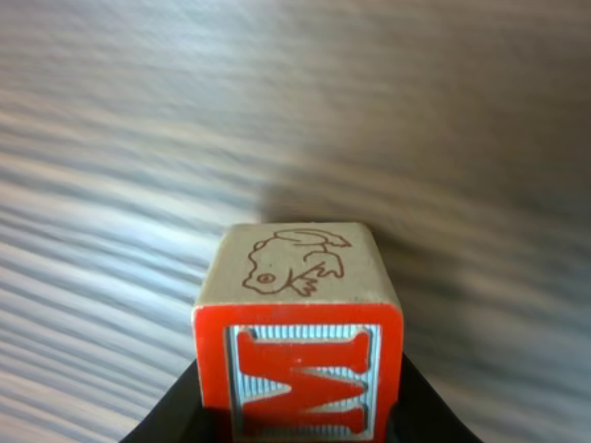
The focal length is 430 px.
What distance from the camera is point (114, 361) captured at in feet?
0.397

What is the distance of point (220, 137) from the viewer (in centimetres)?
9.2

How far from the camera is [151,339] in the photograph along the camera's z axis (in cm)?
11.5

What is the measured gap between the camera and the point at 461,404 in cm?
10.1

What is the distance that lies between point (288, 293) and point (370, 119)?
0.039 metres

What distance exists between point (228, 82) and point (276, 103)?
11 millimetres

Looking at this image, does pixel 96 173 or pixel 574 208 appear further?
pixel 96 173

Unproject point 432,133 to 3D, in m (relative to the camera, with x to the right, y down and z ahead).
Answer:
(0.026, -0.017, 0.082)

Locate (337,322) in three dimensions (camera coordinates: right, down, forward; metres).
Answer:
(0.006, 0.015, 0.064)

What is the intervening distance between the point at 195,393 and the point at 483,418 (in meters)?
0.070

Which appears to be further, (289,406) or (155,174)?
(155,174)

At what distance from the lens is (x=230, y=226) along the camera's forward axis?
99 millimetres

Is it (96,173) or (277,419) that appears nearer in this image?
(277,419)

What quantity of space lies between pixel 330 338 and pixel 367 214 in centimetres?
3.3

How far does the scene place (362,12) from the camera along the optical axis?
3.07 inches

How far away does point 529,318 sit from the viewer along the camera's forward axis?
90mm

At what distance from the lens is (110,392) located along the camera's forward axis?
0.412 feet

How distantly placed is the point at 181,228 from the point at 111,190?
19mm

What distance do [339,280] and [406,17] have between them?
0.049 meters

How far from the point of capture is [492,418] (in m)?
0.100

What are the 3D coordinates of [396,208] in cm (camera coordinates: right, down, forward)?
(2.1, -0.3, 8.9)
